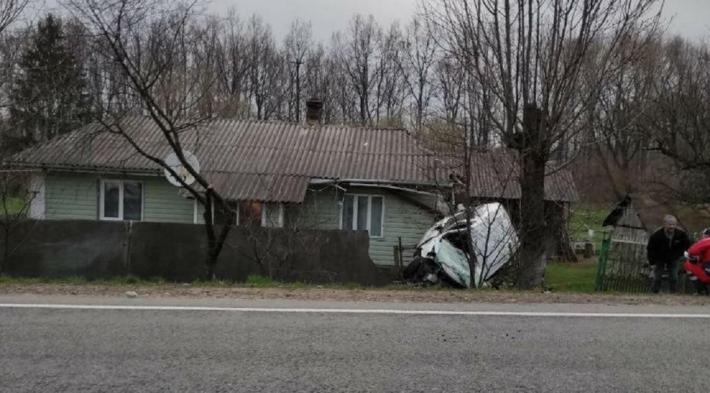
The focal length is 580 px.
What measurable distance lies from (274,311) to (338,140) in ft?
42.0

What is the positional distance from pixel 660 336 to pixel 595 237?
26.3 m

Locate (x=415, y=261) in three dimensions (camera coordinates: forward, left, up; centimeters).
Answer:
(1329, -139, -149)

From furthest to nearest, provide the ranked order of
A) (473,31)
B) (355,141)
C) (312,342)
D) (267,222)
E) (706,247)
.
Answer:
(355,141) > (267,222) > (473,31) > (706,247) > (312,342)

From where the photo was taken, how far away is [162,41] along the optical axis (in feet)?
34.3

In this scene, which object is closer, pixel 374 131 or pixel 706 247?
pixel 706 247

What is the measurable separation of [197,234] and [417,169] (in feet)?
23.3

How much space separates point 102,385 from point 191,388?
0.63m

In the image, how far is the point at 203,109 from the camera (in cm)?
1641

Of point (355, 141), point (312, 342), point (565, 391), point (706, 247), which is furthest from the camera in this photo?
point (355, 141)

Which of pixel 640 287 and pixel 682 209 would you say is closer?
pixel 640 287

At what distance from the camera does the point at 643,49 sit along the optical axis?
36.5ft

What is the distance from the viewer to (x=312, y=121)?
2167 cm

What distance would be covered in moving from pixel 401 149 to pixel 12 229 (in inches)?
434

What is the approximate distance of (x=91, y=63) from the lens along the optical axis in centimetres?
1205

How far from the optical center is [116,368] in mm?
4484

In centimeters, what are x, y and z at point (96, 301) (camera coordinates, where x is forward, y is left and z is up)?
(716, 318, -129)

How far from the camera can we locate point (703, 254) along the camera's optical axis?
9727 mm

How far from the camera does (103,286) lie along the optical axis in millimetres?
8531

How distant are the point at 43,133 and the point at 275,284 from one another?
2138 centimetres

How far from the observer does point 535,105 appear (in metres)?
11.4

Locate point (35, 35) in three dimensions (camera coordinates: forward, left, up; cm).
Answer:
(1652, 906, 456)

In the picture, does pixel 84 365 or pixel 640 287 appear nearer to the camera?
pixel 84 365
